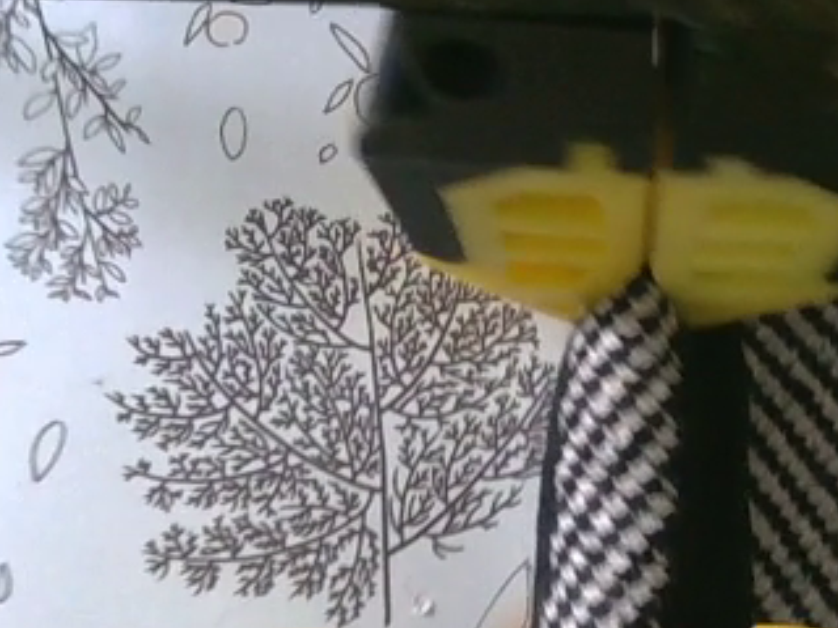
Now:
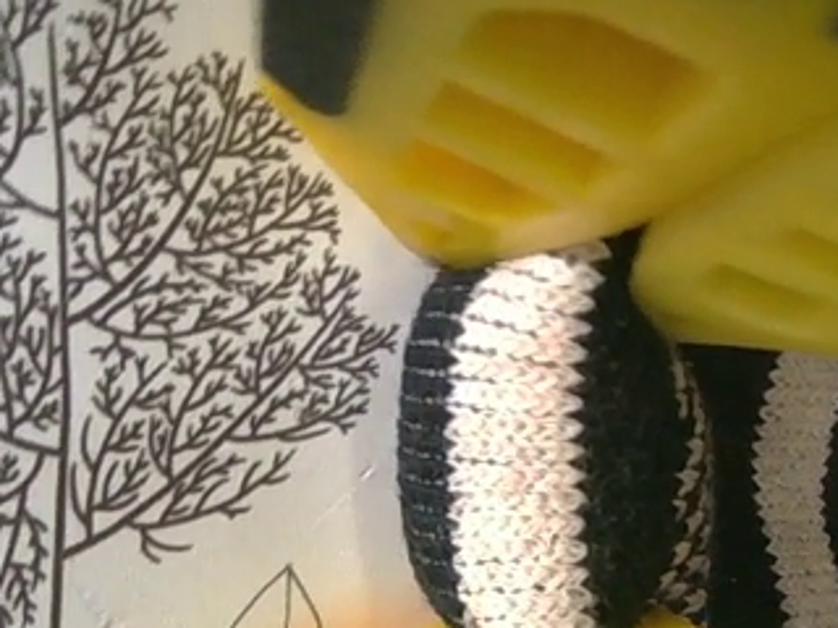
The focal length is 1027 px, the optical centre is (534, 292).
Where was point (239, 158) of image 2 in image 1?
[472, 302]
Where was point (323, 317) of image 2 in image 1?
[533, 397]
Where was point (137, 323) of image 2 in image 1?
[420, 409]
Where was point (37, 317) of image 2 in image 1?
[364, 410]
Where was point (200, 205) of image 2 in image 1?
[450, 334]
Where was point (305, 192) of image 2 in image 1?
[514, 318]
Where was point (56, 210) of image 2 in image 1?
[369, 346]
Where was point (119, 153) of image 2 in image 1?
[401, 308]
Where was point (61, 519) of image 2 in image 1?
[385, 531]
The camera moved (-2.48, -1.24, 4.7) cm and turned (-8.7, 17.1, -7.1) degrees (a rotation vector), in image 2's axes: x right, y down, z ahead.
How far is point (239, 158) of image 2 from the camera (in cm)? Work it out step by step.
In image 1: (472, 302)
Lens distortion: small
Corrected for the turn = (472, 302) rotated by (8.7, -17.1, 7.1) degrees = (156, 111)
Shift in x = 156 − 239 = -83 px
Pixels from centre = 156 − 534 = -378 px
Depth = (focal length × move right − pixels from centre × move ahead) / shift = (1027 × (-2.48) − (-378) × 4.7) / (-83) = (-2546.96 − (-1776.6)) / (-83) = -770.36 / (-83) = 9.3 cm
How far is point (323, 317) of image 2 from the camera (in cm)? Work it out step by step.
In image 1: (533, 397)
Lens distortion: small
Corrected for the turn = (533, 397) rotated by (8.7, -17.1, 7.1) degrees = (214, 220)
Shift in x = 214 − 323 = -109 px
Pixels from centre = 214 − 534 = -320 px
Depth = (focal length × move right − pixels from centre × move ahead) / shift = (1027 × (-2.48) − (-320) × 4.7) / (-109) = (-2546.96 − (-1504)) / (-109) = -1042.96 / (-109) = 9.6 cm
